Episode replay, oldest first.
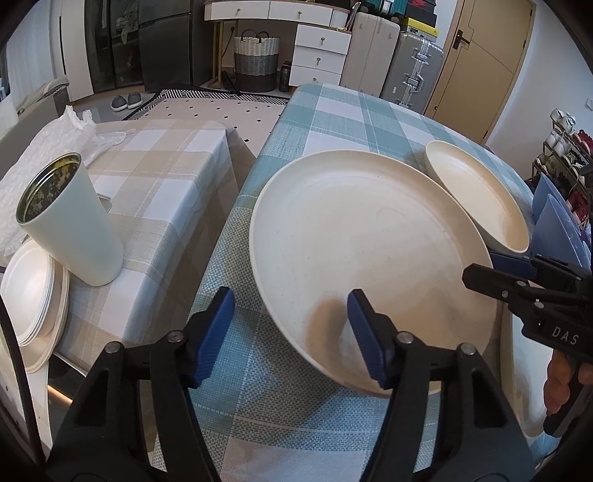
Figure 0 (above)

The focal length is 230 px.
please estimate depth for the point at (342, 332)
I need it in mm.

Around 132mm

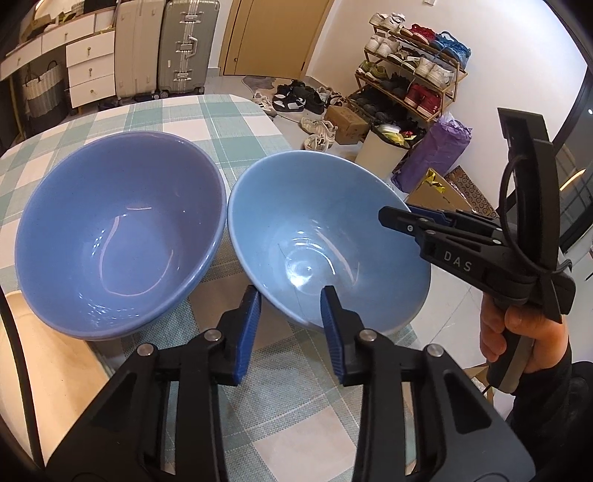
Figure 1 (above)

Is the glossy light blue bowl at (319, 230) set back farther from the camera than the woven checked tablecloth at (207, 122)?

No

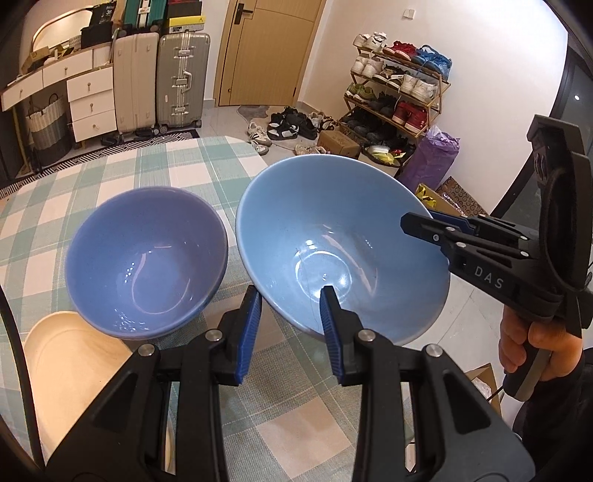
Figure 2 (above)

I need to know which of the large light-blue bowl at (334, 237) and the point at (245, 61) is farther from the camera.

The point at (245, 61)

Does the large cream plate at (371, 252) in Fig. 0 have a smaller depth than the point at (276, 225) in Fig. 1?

Yes

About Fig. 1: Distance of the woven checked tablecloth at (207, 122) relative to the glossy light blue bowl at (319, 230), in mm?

Around 346mm

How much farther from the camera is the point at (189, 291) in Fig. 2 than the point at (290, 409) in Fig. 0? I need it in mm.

162mm

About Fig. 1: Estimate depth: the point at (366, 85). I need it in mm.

Around 1684mm

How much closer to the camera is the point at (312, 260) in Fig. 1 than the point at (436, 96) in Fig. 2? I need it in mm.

923mm

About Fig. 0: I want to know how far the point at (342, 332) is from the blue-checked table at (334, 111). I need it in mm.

Around 373mm

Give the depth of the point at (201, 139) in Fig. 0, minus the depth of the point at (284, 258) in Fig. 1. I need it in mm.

201mm

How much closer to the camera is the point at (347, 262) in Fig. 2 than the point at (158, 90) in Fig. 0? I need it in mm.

1387mm

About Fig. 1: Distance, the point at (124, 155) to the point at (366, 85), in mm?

Around 2142mm

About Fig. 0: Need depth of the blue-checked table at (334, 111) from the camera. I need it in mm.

Around 370mm

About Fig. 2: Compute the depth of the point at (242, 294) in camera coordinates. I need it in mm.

Around 320mm

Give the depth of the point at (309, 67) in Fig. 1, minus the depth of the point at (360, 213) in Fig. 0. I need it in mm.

2182mm

